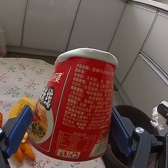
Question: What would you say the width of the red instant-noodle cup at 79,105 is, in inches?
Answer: 2.4 in

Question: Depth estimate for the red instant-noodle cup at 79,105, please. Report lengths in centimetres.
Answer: 8.2 cm

